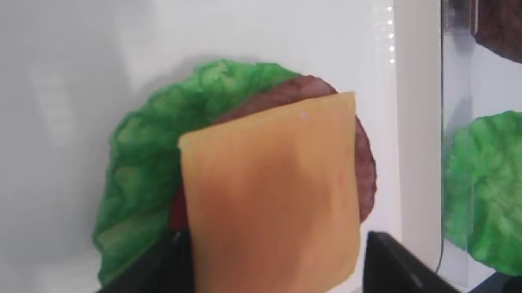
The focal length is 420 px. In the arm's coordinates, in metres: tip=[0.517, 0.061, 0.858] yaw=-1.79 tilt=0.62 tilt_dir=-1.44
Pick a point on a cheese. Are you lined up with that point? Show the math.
Cheese: pixel (268, 238)
Going straight down, the gripper lands at: (249, 230)
Offset right in the image ≈ 0.008 m
Offset up in the image ≈ -0.005 m
Image right, in the arm's axes = (cos(yaw), sin(yaw)) = (cos(-1.79), sin(-1.79)) = (-0.217, -0.976)
Image up, in the arm's axes = (-sin(yaw), cos(yaw)) = (0.976, -0.217)
Move = offset right · image right + offset up · image up = 0.008 · (-0.217, -0.976) + (-0.005) · (0.976, -0.217) = (-0.007, -0.007) m
Target = tip + move = (0.517, 0.061) + (-0.007, -0.007) = (0.510, 0.054) m
Distance to move = √((-0.007)² + (-0.007)²) = 0.010 m
Lined up (within 0.02 m)? 0.010 < 0.02, so yes
